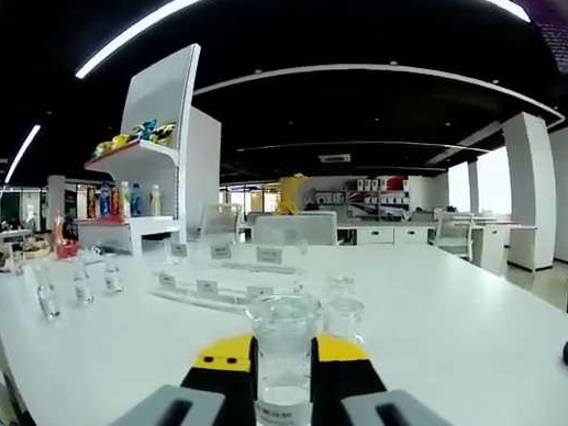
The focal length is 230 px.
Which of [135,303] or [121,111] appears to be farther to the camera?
[121,111]

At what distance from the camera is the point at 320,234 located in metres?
1.25

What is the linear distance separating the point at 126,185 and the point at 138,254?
34.8 centimetres

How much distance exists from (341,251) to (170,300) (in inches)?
29.78

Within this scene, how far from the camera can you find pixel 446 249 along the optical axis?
2056 mm

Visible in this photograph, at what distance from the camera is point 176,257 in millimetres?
500

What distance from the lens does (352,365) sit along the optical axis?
75 millimetres

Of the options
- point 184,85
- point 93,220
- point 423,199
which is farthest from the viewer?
point 423,199

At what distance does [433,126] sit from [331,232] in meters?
4.15

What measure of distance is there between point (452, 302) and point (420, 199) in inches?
238.89

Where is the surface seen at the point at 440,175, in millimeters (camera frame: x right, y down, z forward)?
(4239, -1093, 5242)

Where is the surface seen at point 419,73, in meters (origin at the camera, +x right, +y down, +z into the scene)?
(1.720, -1.840, 2.213)

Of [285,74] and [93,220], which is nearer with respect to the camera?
[93,220]

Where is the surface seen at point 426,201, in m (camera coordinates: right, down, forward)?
(3.808, -0.353, 5.361)

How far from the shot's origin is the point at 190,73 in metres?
1.21

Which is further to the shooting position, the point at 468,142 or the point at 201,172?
the point at 468,142

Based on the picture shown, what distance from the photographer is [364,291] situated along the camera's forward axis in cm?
47.9

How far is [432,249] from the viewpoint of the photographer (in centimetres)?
89.8

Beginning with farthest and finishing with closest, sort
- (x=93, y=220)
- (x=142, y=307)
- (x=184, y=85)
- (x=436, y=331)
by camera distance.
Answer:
(x=184, y=85)
(x=93, y=220)
(x=142, y=307)
(x=436, y=331)

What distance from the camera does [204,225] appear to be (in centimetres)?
215.5

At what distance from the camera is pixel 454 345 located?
21.3cm

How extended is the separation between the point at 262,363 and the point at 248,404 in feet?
0.14

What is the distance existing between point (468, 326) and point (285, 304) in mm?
347
